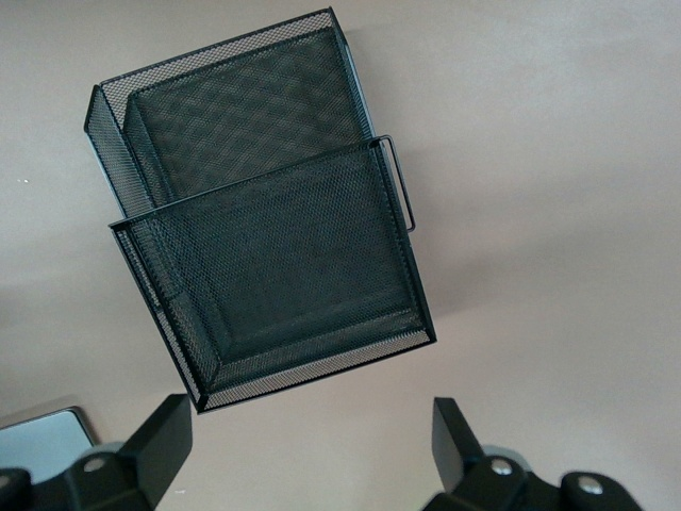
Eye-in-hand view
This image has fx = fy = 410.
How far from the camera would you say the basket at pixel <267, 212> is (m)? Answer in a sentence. From the lens, the basket at pixel <267, 212> is about 0.503 m away.
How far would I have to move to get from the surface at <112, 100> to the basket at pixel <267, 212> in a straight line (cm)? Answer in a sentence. From the surface at <112, 100> to the basket at pixel <267, 212> it is 19.8 cm.
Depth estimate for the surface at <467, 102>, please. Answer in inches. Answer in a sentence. The z-distance from the camera to the surface at <467, 102> is 19.3 in.
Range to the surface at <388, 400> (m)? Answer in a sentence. The surface at <388, 400> appears at a camera distance of 0.578 m.
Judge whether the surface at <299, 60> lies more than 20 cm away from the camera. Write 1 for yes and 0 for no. 1
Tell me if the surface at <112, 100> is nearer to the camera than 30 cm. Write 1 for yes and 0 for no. 0
